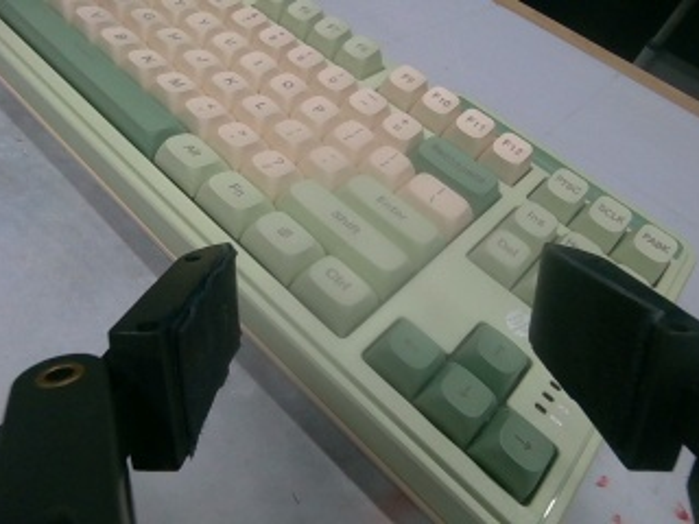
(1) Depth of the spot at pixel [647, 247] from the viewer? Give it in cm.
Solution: ~17.5 centimetres.
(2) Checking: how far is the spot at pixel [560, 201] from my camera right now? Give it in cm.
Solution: ~18.4 centimetres.
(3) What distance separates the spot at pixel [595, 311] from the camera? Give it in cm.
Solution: ~8.1 centimetres.
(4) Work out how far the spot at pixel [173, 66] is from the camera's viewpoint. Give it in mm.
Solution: ~196 millimetres.
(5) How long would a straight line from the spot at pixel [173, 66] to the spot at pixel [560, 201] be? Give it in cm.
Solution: ~16.6 centimetres.
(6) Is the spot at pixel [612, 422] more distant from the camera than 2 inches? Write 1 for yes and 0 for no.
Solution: 1
